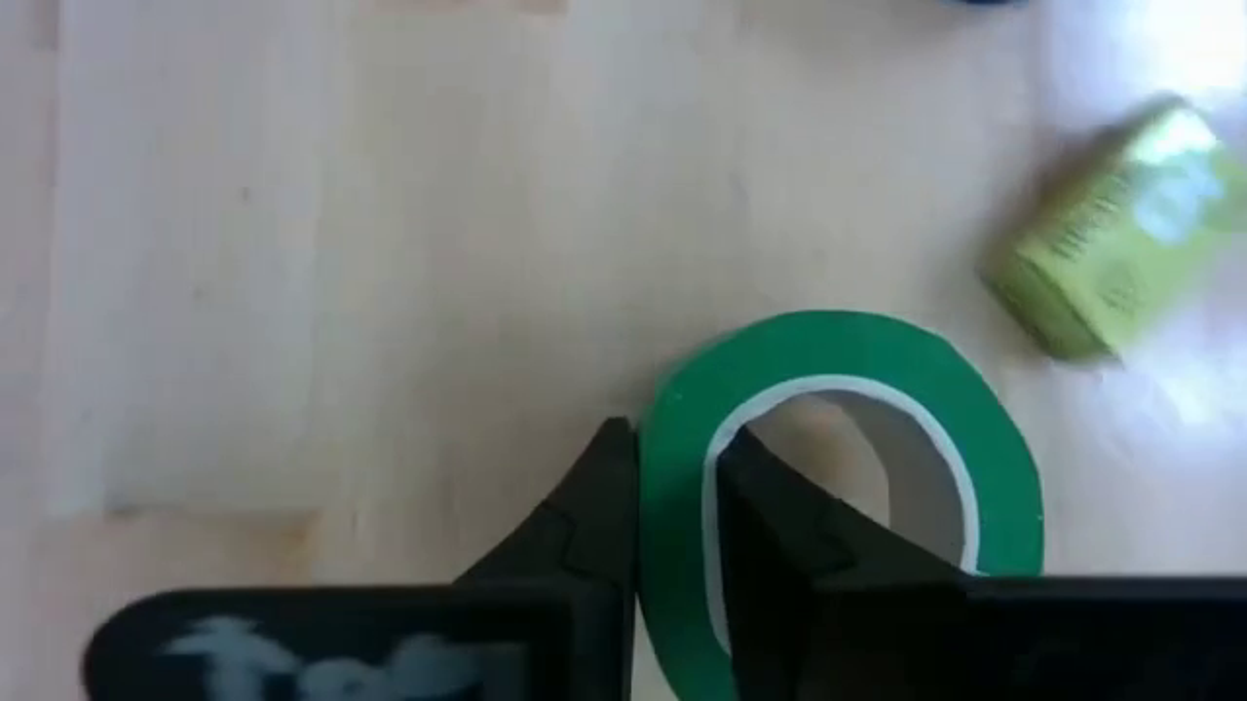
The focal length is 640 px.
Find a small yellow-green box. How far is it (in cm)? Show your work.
Pixel: (1111, 234)
Edges: (1075, 184), (1183, 291)
Apparent span = √((1183 - 1075)² + (291 - 184)²) = 152 px
True span ≈ 2.9 cm
Distance = focal length × true span / apparent span = 640 × 2.9 / 152 = 12.2 cm
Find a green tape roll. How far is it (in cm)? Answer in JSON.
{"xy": [984, 489], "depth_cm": 9.5}
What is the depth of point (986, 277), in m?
0.134
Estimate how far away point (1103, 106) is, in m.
0.140
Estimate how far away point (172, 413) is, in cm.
11.0
